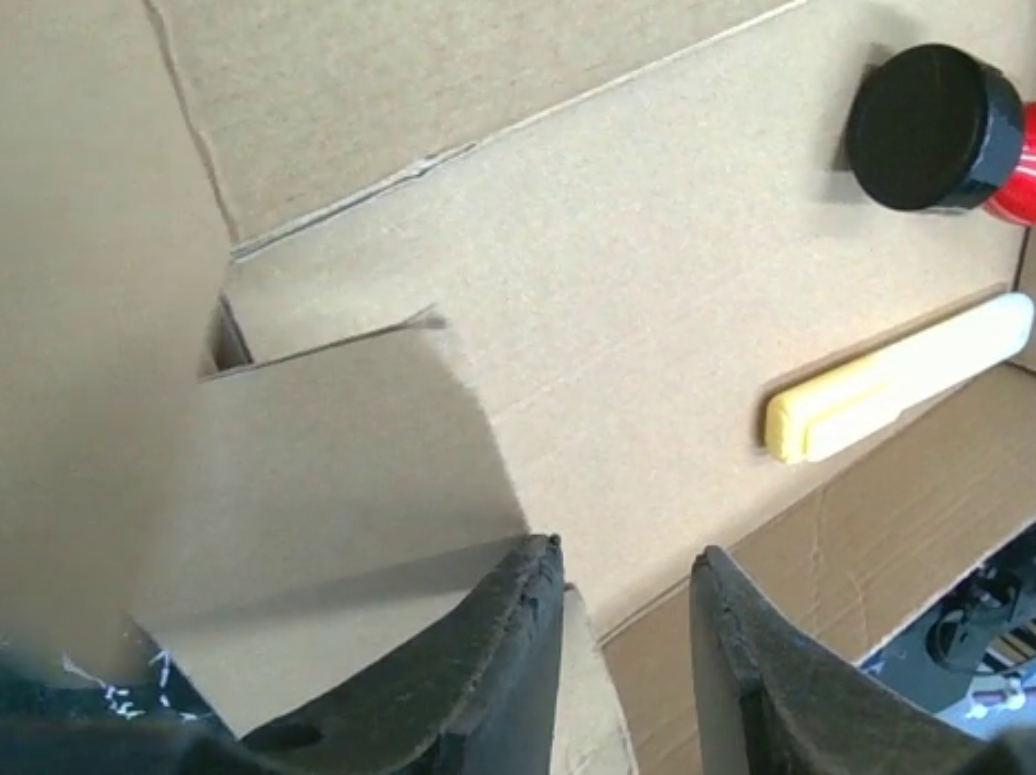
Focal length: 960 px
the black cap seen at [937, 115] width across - 43 millimetres
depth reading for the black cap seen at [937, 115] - 235 millimetres
